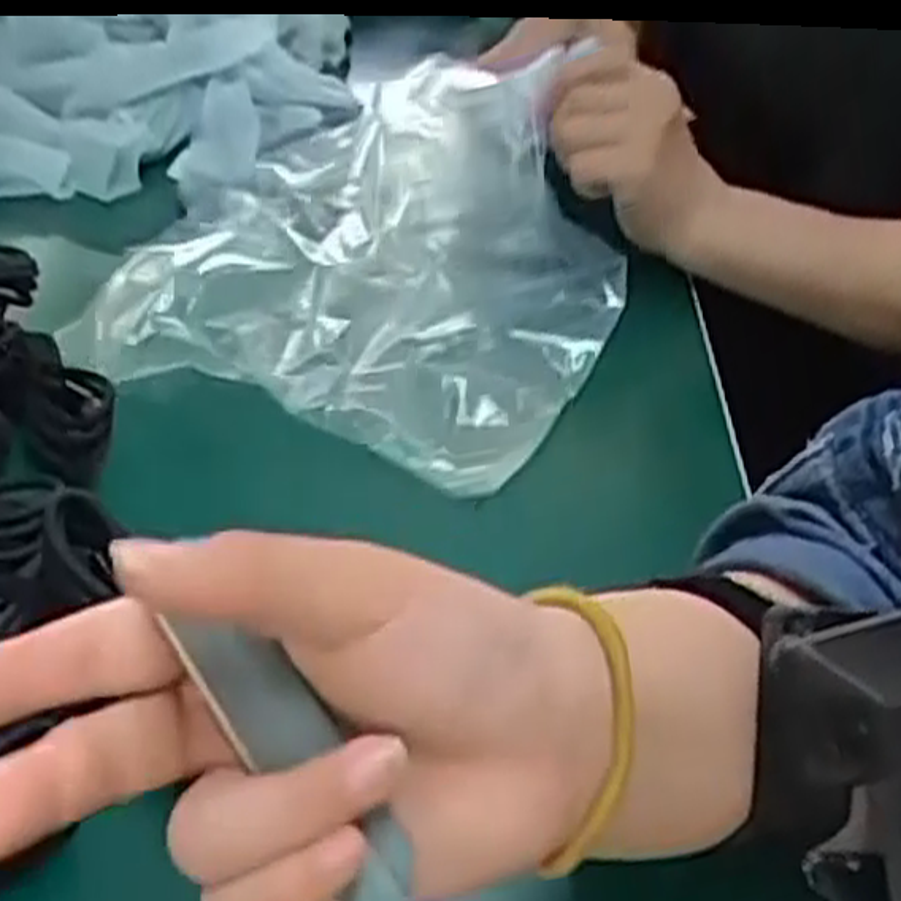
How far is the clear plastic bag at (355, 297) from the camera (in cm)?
61.6
